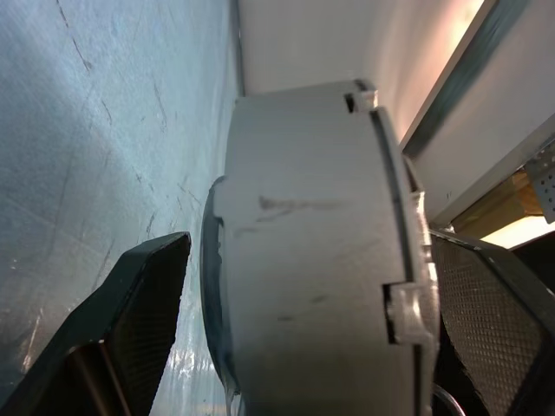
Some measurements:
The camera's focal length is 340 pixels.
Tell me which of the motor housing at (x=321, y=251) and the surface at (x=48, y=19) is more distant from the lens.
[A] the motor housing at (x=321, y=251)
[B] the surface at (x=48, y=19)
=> B
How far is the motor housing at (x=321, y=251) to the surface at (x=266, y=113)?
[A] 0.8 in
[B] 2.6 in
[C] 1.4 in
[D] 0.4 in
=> C
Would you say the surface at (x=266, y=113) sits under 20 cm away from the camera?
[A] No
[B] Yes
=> B
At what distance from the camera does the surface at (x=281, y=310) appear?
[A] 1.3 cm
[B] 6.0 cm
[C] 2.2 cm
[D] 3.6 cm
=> B
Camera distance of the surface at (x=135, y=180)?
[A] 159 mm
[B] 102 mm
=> A
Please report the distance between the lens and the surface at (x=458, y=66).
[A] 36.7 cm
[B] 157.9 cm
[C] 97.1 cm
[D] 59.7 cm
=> D
